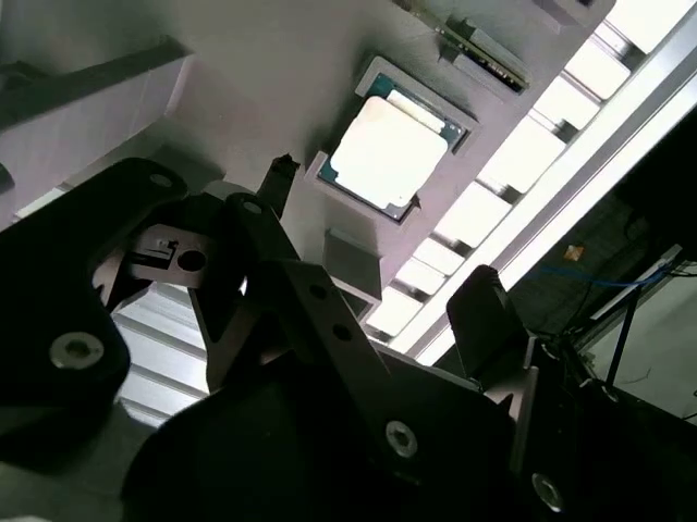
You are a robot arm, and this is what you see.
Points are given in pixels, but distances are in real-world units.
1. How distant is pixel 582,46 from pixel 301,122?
roughly 130 mm
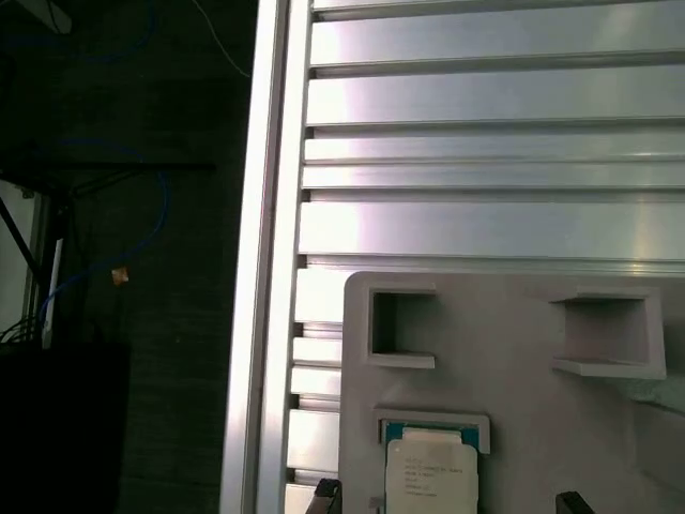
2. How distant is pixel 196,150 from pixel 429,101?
roughly 934 mm
